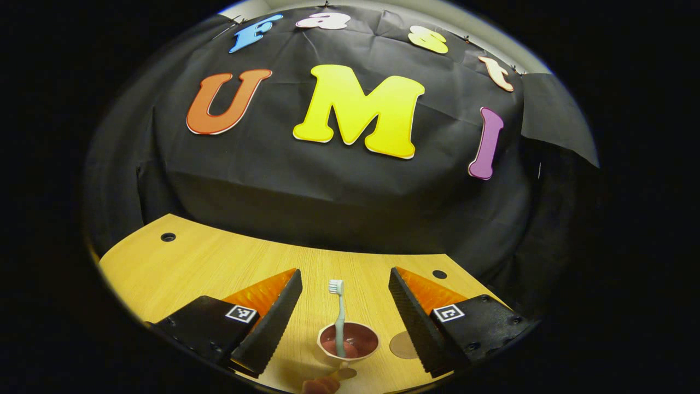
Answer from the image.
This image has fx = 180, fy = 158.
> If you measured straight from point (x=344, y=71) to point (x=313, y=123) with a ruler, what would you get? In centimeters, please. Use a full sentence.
The direct distance between point (x=344, y=71) and point (x=313, y=123) works out to 21.0 centimetres.
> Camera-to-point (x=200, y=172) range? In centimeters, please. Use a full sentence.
The distance from the camera to point (x=200, y=172) is 37.5 centimetres.
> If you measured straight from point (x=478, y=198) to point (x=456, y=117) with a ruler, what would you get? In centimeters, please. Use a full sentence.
A string stretched from point (x=478, y=198) to point (x=456, y=117) would measure 33.3 centimetres.
